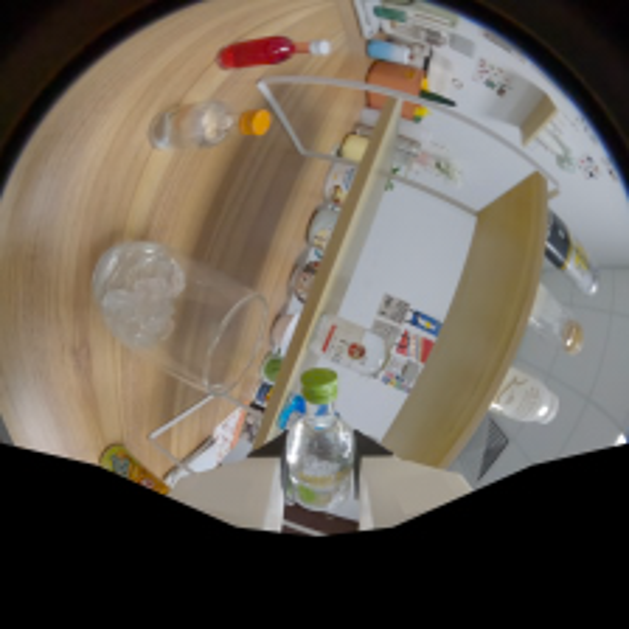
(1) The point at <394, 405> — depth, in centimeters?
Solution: About 202.6 cm
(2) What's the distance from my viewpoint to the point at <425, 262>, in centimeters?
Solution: About 184.4 cm
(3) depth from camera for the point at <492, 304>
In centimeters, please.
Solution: About 20.5 cm
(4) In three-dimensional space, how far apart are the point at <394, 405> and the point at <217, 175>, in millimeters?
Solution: About 2205 mm
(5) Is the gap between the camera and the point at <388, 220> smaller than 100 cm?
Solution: No
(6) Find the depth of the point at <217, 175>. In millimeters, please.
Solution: About 218 mm
